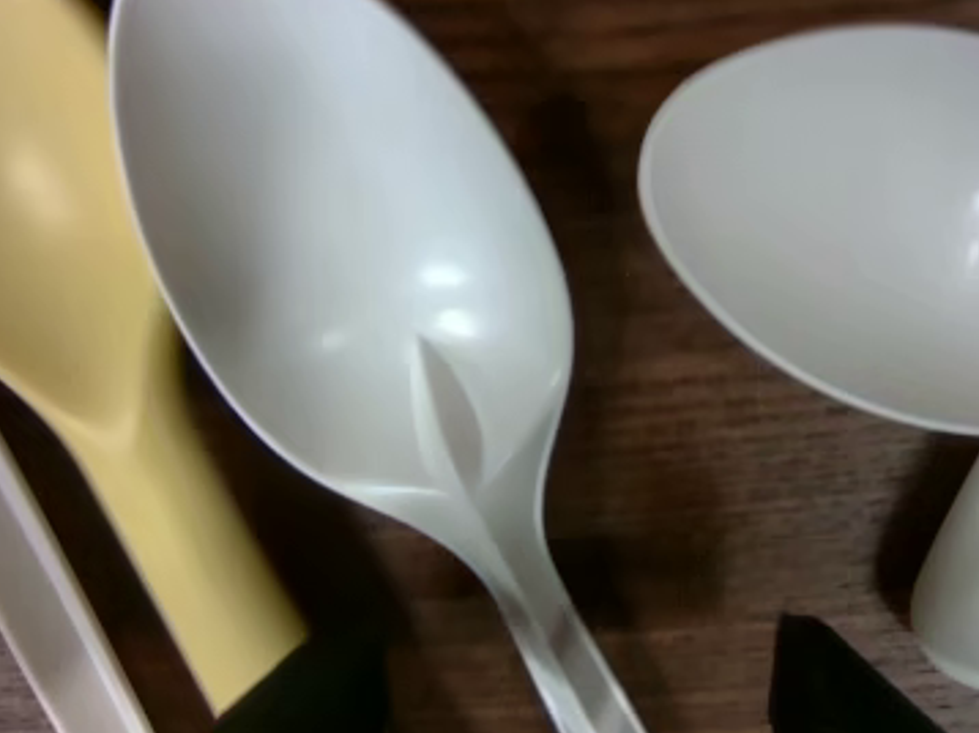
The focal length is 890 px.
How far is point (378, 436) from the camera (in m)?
0.09
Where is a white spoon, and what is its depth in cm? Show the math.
Location: (340, 220)
Edges: (276, 449), (567, 303)
Size in pixels = √((567 - 276)² + (449 - 303)²) = 326 px
True size ≈ 3.3 cm
Depth = focal length × true size / size in pixels = 890 × 3.3 / 326 = 9.0 cm
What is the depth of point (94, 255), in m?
0.09
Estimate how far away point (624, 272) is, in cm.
9.9
